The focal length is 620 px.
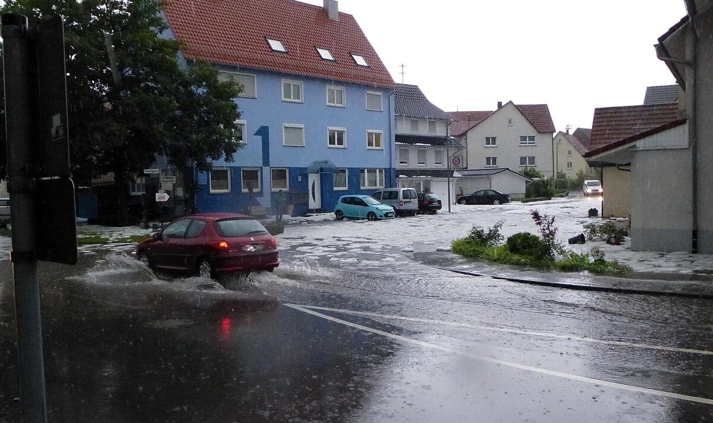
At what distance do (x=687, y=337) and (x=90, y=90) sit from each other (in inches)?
985

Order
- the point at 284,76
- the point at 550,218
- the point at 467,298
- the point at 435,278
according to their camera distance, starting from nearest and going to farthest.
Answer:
the point at 467,298
the point at 435,278
the point at 550,218
the point at 284,76

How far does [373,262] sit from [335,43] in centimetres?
3004

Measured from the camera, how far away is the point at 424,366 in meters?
6.63

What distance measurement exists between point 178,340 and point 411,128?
49.2 meters

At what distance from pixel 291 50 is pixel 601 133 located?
23266 millimetres

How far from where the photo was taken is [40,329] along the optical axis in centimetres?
301

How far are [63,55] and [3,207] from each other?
42.8 metres

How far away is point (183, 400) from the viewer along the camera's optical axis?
5.59 metres

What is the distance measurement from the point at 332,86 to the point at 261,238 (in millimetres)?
29152

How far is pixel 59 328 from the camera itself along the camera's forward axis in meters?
8.64

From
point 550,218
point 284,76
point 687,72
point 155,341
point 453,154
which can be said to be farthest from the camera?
point 453,154

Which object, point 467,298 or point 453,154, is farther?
point 453,154

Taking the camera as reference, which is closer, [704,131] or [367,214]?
[704,131]

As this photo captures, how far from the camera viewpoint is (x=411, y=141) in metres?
55.3

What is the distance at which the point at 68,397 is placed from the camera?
5.71 m

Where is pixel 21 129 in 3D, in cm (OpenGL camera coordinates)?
(-158, 38, -293)

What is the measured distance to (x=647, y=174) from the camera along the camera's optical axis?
16027 millimetres

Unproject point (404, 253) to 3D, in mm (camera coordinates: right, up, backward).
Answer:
(1414, -1221, -18202)

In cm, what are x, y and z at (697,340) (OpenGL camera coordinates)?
(425, -160, -774)

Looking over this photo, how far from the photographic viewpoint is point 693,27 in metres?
15.7

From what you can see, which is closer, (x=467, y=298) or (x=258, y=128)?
(x=467, y=298)

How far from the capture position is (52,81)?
2.93 meters
